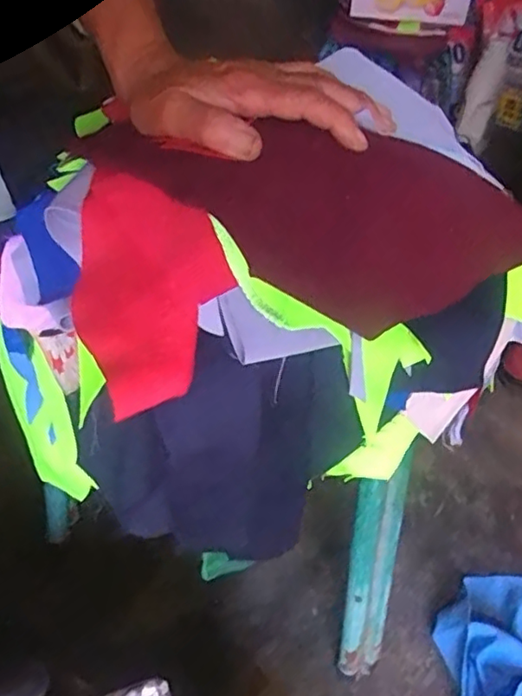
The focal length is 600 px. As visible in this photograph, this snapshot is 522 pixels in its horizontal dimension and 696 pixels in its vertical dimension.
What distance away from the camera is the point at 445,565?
0.679 m

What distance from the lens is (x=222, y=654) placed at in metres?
0.654

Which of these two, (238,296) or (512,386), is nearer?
(238,296)

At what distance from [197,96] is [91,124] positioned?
15.2 cm

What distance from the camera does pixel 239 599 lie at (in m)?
0.687

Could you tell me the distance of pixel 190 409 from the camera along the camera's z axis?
0.304 meters

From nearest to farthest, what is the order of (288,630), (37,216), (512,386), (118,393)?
(118,393), (37,216), (288,630), (512,386)

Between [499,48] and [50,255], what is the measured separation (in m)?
1.295

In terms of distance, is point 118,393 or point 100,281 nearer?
point 118,393

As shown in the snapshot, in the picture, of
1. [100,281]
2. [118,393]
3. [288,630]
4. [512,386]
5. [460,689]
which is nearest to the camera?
[118,393]

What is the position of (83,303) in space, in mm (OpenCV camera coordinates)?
(-91, -23, 314)

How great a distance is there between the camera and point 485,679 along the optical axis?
589 millimetres

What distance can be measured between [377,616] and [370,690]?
120mm

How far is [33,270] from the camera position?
34.5 cm

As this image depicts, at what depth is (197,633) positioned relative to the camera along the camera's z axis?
0.676 meters

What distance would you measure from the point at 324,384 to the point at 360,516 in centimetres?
17.1

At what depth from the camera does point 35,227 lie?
34.8 cm

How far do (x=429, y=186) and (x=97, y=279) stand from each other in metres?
0.198

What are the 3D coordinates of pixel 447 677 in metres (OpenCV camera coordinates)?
(0.189, 0.331, 0.613)

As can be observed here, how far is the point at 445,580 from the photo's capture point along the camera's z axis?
0.670 metres

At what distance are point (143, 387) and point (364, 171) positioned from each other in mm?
176

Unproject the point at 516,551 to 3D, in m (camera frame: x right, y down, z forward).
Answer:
(0.307, 0.244, 0.714)
